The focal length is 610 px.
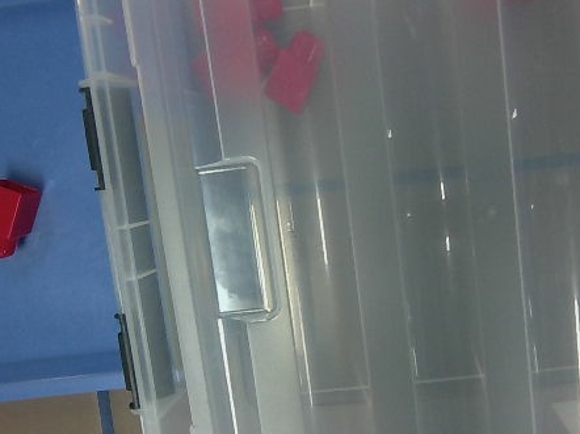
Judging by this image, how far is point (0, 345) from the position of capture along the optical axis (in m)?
0.512

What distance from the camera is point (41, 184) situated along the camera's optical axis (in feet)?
1.615

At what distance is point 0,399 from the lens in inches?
19.55

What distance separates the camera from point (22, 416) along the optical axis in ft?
1.695

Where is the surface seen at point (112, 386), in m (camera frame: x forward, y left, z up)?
(0.488, 0.141, -0.134)

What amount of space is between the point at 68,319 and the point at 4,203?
0.104 metres

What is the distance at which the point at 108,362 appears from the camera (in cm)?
49.5

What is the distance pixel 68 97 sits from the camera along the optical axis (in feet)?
1.580

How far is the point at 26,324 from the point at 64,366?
0.047m

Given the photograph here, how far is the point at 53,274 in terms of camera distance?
50.0 cm

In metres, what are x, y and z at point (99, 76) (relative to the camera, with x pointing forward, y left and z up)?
(0.282, 0.086, 0.063)

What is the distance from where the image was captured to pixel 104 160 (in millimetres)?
286

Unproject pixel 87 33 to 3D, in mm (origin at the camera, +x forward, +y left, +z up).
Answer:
(280, 90, 82)

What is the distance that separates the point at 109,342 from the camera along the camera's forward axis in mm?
502
